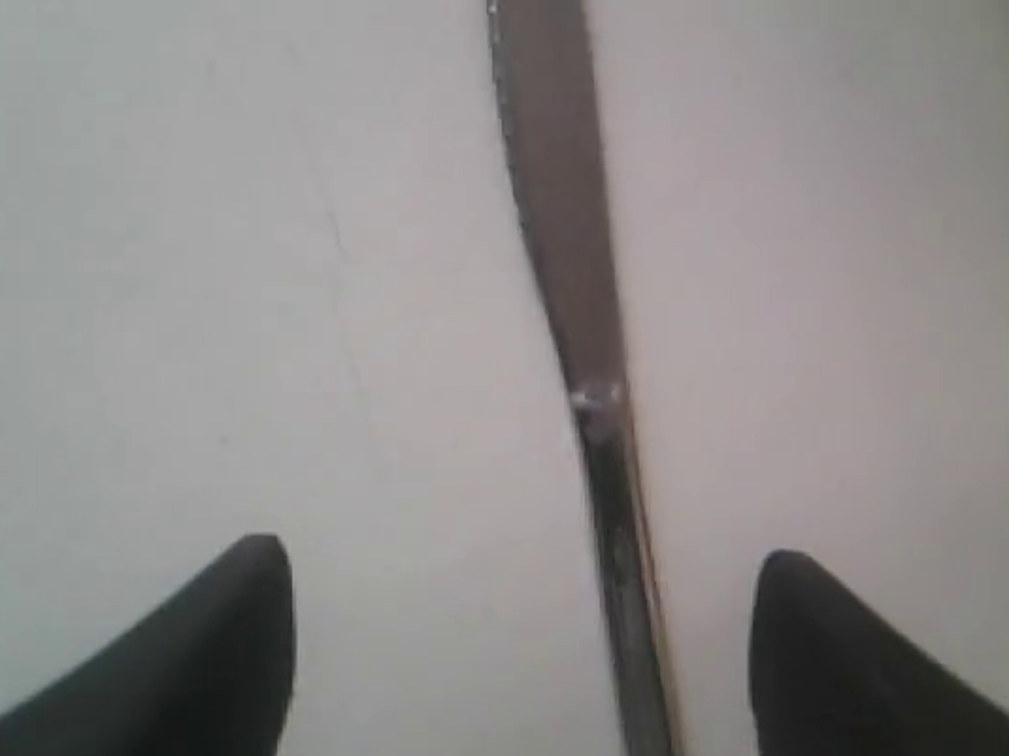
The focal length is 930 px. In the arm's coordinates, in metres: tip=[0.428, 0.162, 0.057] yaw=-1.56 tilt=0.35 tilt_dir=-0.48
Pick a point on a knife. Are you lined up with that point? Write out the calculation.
Knife: pixel (538, 36)
Going straight down, the gripper lands at: (486, 560)
Error right in the image ≈ 0.009 m
Error up in the image ≈ 0.101 m
Image right, in the arm's axes = (cos(yaw), sin(yaw)) = (cos(-1.56), sin(-1.56)) = (0.011, -1.000)
Image up, in the arm's axes = (-sin(yaw), cos(yaw)) = (1.000, 0.011)
Move = error right · image right + error up · image up = 0.009 · (0.011, -1.000) + 0.101 · (1.000, 0.011) = (0.101, -0.008) m
New position = tip + move = (0.428, 0.162) + (0.101, -0.008) = (0.529, 0.154) m
Distance to move = √(0.101² + (-0.008)²) = 0.101 m
Lined up (within 0.02 m)? 0.101 ≥ 0.02, so no
